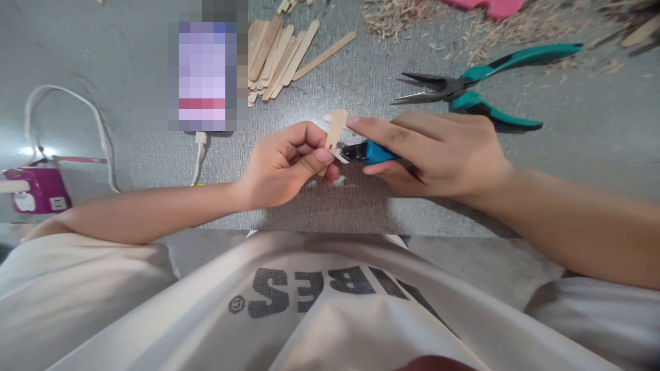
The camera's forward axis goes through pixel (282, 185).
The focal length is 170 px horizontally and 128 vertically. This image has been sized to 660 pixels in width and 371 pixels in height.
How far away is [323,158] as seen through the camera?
142 millimetres

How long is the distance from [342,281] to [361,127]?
20.5 cm

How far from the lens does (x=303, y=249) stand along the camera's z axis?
0.848ft

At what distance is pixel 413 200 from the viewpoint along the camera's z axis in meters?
0.217

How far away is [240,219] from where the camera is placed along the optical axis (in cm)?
25.3

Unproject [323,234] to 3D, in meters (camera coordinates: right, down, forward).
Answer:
(0.073, 0.114, 0.292)

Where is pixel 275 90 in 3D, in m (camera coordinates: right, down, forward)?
(-0.008, -0.157, 0.206)

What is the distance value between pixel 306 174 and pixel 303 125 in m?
0.054

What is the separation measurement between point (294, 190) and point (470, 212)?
241mm

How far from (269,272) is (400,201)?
0.204 m

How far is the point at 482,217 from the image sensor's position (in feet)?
0.701

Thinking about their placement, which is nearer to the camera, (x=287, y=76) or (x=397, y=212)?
(x=287, y=76)

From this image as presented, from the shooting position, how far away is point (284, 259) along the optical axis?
0.227 metres

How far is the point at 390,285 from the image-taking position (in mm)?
165

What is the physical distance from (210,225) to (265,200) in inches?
6.13

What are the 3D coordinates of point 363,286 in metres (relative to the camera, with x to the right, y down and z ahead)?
(0.081, 0.134, 0.166)

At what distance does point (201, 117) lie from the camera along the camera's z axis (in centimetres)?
23.4

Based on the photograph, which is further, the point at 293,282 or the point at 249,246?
the point at 249,246

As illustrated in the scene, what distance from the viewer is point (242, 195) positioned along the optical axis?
16.6 cm

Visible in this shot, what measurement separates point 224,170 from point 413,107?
0.260 meters
